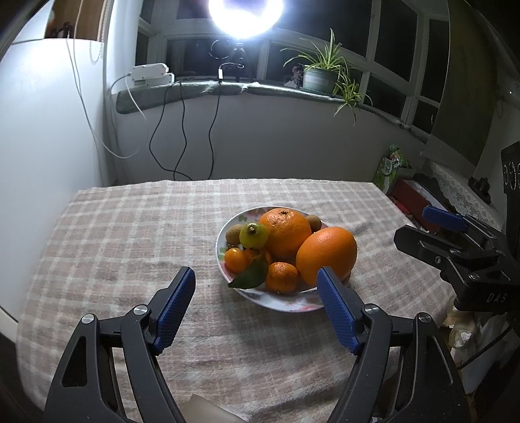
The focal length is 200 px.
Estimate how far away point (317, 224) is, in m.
0.29
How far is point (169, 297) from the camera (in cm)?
8.2
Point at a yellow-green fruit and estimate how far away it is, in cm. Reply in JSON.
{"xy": [253, 234], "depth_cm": 22.3}
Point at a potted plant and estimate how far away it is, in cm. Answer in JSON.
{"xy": [320, 76], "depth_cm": 59.3}
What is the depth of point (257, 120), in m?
0.62
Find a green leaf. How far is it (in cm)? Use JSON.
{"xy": [250, 277], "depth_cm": 20.1}
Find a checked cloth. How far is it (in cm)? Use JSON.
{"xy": [129, 244], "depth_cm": 26.2}
